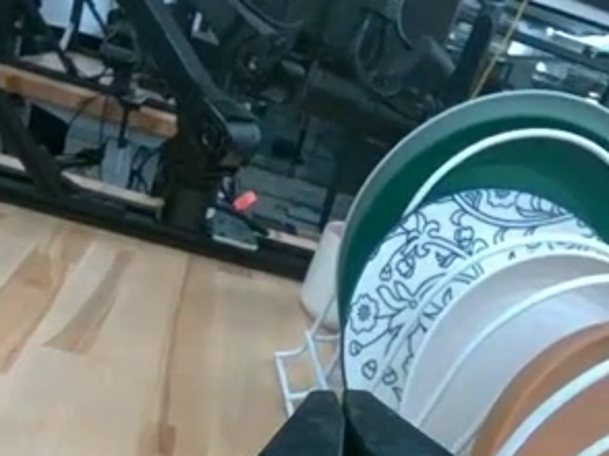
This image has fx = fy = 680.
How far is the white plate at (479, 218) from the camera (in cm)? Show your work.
Real span: about 17.0 cm
Opposite edges: (342, 357), (535, 197)
Span in pixels = sqrt((535 - 342)^2 + (357 - 197)^2) = 251 px
Distance from the camera = focal length * real span / span in pixels = 680 * 17.0 / 251 = 46.1 cm
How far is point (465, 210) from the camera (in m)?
0.452
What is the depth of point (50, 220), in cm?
70.4
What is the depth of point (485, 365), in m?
0.334
